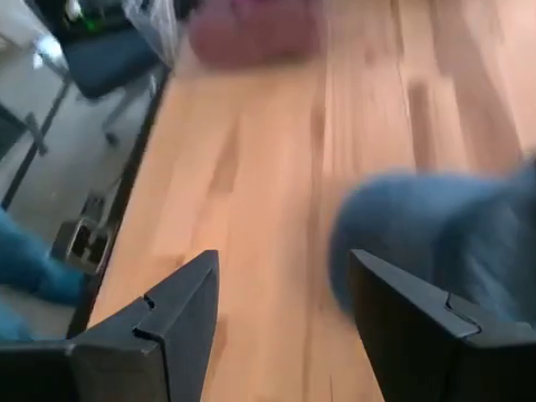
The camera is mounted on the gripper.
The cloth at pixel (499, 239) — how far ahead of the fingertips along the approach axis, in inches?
4.4 in.
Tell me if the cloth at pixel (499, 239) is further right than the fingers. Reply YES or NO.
YES.
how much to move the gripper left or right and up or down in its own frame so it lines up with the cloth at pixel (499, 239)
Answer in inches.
Right by 5.8 in, then down by 1.9 in.
